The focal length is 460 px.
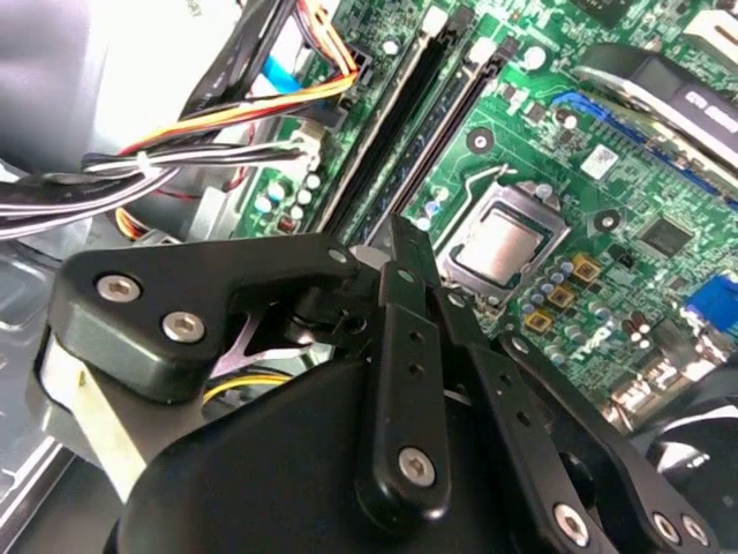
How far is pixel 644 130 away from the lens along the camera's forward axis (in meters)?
0.15

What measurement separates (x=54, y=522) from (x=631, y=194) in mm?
305

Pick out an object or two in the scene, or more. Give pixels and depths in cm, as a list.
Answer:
- green motherboard (542, 128): 20.0 cm

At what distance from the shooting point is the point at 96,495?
0.22m

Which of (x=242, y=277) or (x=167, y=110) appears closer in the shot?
(x=242, y=277)

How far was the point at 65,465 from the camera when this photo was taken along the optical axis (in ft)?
0.70

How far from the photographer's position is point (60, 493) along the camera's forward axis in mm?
212

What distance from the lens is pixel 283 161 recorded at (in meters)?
0.18

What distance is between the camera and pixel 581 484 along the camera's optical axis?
0.319 ft

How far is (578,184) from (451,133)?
2.58 inches

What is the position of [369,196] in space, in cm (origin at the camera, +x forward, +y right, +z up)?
(21.8, 0.1, 3.6)

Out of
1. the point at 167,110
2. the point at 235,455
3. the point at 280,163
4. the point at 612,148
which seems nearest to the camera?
the point at 235,455

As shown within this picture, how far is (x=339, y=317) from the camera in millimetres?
114

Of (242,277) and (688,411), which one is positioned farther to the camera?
(688,411)

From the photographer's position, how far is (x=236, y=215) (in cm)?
23.9

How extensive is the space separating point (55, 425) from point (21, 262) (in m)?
0.21

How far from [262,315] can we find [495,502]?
0.06 metres

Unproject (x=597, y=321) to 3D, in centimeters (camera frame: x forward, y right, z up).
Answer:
(24.9, 12.6, -2.6)
